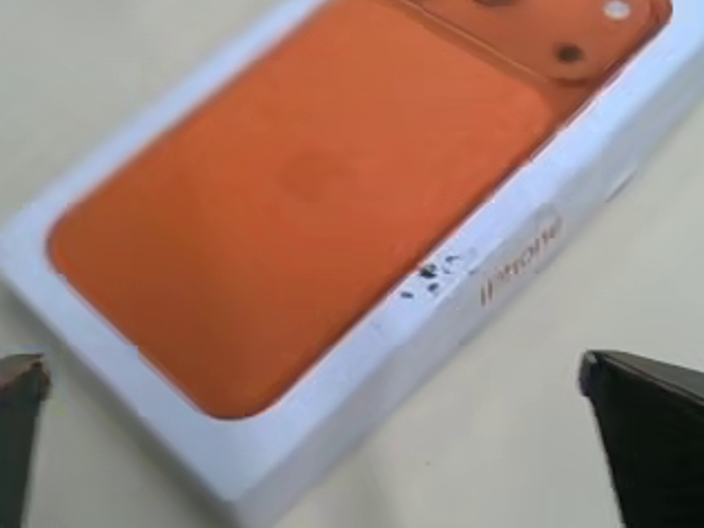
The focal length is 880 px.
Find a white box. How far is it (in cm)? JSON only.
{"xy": [252, 464], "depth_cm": 17.0}
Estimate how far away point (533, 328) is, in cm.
21.0
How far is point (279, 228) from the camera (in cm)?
19.6
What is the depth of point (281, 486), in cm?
18.0
